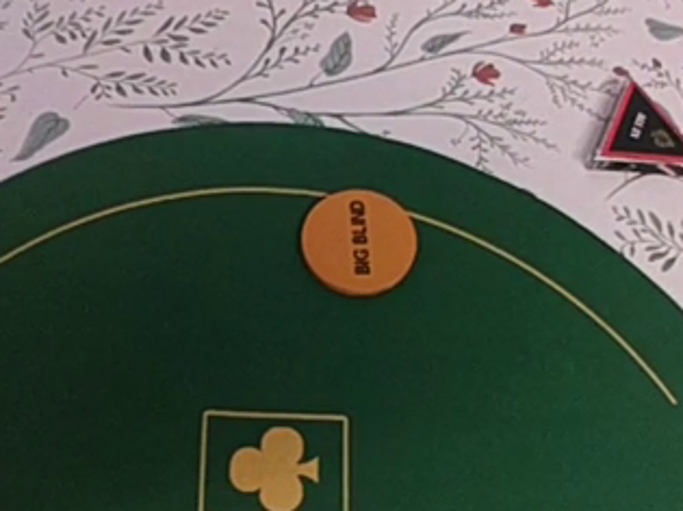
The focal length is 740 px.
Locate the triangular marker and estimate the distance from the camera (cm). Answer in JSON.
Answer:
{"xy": [645, 130], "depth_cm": 34.8}

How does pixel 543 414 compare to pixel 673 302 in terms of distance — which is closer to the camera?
pixel 543 414

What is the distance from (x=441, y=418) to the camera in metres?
0.28

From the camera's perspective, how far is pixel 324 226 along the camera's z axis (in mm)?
313

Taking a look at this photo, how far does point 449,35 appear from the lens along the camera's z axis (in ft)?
1.23

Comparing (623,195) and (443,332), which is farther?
(623,195)

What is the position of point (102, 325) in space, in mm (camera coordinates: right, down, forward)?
(-97, 27, 288)

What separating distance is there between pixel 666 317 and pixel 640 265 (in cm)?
2.8

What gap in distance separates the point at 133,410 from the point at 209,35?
0.19m

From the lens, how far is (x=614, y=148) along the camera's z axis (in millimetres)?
341

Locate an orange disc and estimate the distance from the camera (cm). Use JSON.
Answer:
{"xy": [356, 239], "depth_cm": 31.1}

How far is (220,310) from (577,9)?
26.7cm

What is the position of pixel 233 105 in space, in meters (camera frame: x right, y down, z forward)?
(-0.052, -0.071, 0.343)

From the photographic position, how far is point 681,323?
309 mm

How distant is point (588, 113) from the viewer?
1.186ft

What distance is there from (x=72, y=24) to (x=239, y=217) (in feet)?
0.49

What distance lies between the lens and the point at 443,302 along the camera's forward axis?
0.30 m

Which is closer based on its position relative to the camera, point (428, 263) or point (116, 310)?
point (116, 310)

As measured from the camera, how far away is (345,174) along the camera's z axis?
32.9 centimetres
